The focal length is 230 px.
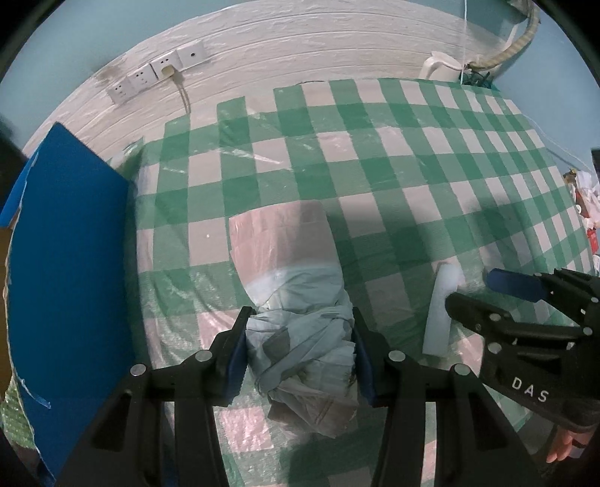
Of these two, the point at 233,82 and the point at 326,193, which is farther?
the point at 233,82

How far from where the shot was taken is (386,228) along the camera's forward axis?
0.168 metres

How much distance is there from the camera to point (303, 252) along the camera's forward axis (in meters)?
0.102

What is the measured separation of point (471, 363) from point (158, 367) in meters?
0.234

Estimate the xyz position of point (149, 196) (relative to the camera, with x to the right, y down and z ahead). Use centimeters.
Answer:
(-12.7, -4.8, 16.2)

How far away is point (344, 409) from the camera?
74 mm

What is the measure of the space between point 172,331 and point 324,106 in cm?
23.3

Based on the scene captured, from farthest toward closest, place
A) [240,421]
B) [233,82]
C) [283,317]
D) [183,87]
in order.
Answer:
[233,82]
[183,87]
[240,421]
[283,317]

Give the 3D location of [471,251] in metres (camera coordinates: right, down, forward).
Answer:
(0.151, -0.001, 0.160)

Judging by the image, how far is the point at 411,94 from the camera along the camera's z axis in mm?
197

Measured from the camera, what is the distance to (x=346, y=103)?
7.61 inches

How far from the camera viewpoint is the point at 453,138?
192 mm

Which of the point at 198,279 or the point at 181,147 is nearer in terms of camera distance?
the point at 198,279

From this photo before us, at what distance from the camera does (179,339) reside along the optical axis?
13.1 cm

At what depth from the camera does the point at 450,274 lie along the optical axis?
155mm

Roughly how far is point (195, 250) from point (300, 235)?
8.9cm

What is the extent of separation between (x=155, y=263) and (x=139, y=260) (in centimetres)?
1.6
